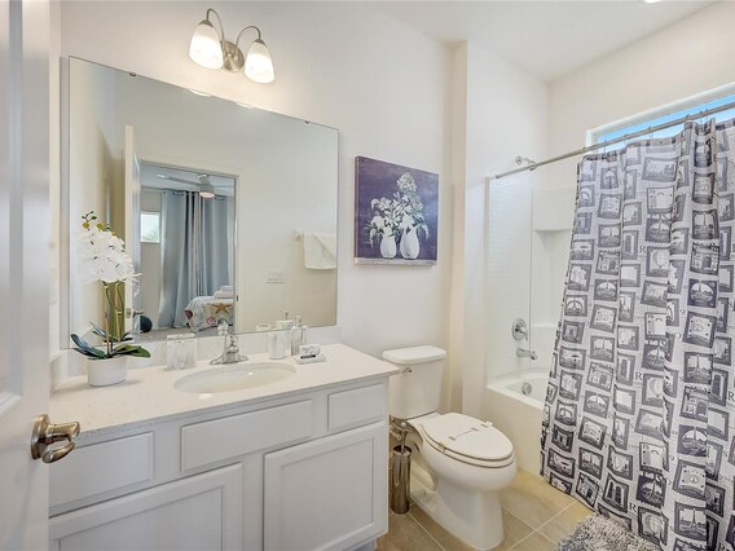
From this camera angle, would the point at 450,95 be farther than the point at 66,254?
Yes

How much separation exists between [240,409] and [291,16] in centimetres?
184

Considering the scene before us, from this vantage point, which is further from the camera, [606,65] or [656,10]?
[606,65]

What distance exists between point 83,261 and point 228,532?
3.38 feet

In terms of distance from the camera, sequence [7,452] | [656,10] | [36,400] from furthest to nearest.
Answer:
1. [656,10]
2. [36,400]
3. [7,452]

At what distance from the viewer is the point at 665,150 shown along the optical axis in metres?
1.44

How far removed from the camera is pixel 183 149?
1466mm

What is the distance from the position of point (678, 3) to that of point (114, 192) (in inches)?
119

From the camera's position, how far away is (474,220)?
221 cm

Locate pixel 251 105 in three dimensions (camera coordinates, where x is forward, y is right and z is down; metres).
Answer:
(1.61, -0.54, -0.80)

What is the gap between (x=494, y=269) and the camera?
231 centimetres

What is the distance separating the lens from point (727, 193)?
1.27m

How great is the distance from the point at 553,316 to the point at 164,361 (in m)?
2.59

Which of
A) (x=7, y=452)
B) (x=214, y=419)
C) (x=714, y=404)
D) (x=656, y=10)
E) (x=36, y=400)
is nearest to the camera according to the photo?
(x=7, y=452)

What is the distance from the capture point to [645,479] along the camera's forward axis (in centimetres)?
145

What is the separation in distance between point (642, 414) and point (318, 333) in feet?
5.15

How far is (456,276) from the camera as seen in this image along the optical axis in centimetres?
221

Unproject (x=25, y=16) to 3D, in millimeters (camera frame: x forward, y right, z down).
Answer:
(570, -549, -418)

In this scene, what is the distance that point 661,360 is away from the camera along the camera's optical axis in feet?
4.58

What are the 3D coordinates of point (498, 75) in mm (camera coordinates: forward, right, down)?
(2289, 921, -1392)

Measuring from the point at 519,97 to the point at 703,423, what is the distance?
7.38 ft

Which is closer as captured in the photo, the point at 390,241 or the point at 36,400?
the point at 36,400

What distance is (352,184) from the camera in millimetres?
1896
